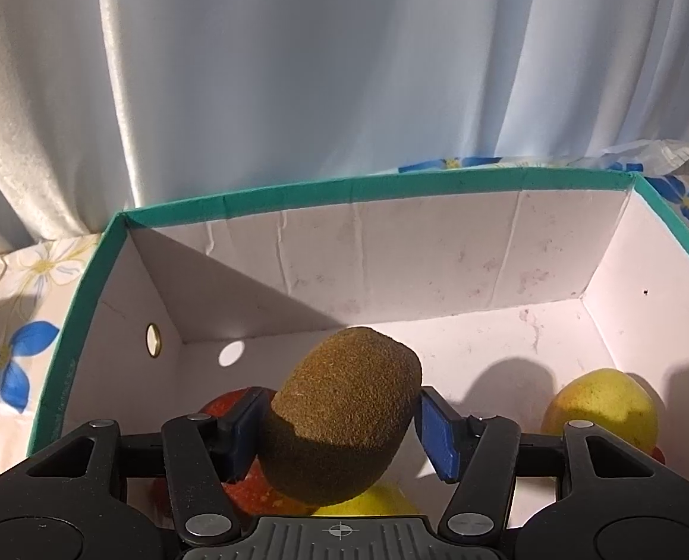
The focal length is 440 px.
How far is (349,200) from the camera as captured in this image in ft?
0.691

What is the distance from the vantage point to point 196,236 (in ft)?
0.698

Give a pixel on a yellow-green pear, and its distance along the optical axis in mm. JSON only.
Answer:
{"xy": [603, 406], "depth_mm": 170}

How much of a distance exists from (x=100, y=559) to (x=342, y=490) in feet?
0.279

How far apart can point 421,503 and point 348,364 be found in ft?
0.370

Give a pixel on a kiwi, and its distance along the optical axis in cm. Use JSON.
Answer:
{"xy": [343, 413], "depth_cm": 12.2}

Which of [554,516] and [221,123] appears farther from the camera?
[221,123]

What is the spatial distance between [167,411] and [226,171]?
20.7 centimetres

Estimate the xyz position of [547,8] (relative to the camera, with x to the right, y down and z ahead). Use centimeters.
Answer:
(17.7, -23.6, 30.5)

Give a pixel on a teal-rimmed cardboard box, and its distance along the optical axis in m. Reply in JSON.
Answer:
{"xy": [386, 185], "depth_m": 0.208}

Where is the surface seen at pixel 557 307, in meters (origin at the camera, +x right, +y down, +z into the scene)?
(0.146, 0.018, 0.281)

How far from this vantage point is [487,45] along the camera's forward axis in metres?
0.327

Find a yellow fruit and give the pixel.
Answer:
(373, 502)

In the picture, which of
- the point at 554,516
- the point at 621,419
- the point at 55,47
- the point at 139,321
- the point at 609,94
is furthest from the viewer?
the point at 609,94

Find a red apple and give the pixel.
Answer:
[225,406]

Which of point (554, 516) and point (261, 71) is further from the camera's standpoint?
point (261, 71)

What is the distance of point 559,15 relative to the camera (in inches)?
12.06

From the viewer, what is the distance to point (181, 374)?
10.13 inches

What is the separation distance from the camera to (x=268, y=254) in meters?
0.229

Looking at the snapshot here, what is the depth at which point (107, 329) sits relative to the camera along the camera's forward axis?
0.583ft

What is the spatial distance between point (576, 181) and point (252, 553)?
0.759ft

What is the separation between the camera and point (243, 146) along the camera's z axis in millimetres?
345
